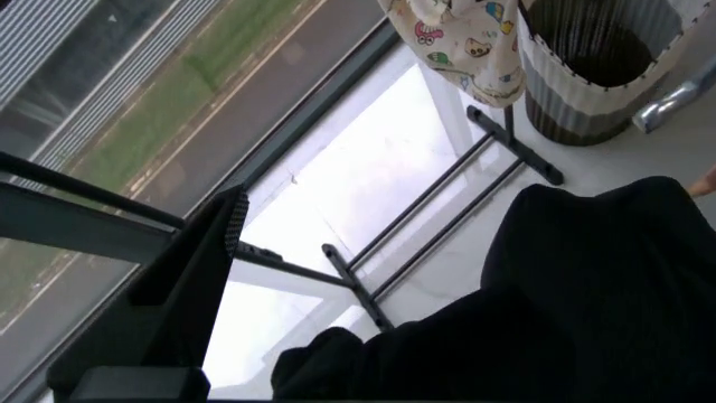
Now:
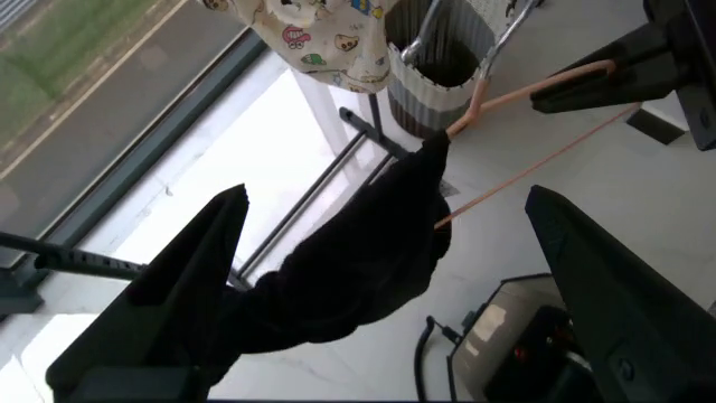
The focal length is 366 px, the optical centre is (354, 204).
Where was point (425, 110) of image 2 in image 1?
[571, 112]
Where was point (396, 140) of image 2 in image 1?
[529, 144]
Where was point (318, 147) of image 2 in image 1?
[439, 146]
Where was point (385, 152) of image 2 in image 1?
[514, 157]
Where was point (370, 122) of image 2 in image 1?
[501, 123]
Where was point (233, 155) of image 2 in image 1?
[355, 148]
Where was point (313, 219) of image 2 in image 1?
[427, 219]
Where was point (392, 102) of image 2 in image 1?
[529, 102]
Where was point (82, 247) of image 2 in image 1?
hidden
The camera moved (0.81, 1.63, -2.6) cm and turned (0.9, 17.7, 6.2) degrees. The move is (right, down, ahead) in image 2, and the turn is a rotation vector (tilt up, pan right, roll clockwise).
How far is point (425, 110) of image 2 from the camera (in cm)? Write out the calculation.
Match in image 1: (571, 112)
Lens distortion: small
Without the rotation = (571, 112) rotated by (-0.9, -17.7, -6.2) degrees = (429, 114)
Shift in x = 429 - 425 = 4 px, too small to triangulate
Depth by eye ≈ 100.0 cm
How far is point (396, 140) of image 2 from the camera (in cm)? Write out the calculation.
Match in image 1: (529, 144)
Lens distortion: small
Without the rotation = (529, 144) rotated by (-0.9, -17.7, -6.2) degrees = (398, 144)
Shift in y = 144 - 140 = 4 px, too small to triangulate
Depth by eye ≈ 126.0 cm
